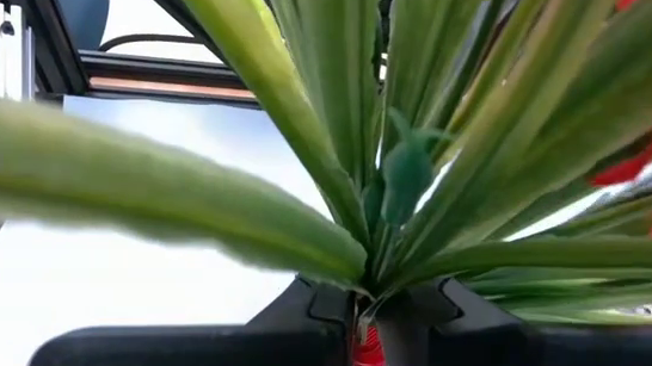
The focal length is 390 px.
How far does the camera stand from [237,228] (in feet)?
0.201

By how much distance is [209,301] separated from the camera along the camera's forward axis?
0.901ft

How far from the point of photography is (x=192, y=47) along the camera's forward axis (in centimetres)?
42.1

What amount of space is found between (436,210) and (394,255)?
0.044ft

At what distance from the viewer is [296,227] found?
0.219 ft

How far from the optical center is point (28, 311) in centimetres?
25.4

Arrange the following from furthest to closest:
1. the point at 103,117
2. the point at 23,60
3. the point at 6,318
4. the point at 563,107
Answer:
1. the point at 103,117
2. the point at 23,60
3. the point at 6,318
4. the point at 563,107

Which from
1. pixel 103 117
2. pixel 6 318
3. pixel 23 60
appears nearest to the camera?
pixel 6 318

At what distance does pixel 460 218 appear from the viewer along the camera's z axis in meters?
0.073

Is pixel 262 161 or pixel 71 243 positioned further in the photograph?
pixel 262 161

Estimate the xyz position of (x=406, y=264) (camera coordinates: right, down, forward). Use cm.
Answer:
(1.7, 1.7, 8.0)

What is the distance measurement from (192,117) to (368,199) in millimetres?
338

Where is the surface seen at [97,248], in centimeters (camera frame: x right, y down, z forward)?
(-17.2, 4.9, 28.7)

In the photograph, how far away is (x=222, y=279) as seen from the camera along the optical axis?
0.938 feet

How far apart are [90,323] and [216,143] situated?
178 mm

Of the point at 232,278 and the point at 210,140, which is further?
the point at 210,140

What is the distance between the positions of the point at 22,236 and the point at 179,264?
0.393ft

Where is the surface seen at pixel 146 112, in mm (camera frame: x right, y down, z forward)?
(-174, -68, 371)

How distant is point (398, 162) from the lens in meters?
0.074

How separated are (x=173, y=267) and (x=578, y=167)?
0.276 m

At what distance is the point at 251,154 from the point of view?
0.359 meters

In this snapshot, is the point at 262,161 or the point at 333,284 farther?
the point at 262,161

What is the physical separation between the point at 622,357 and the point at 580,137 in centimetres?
4.4
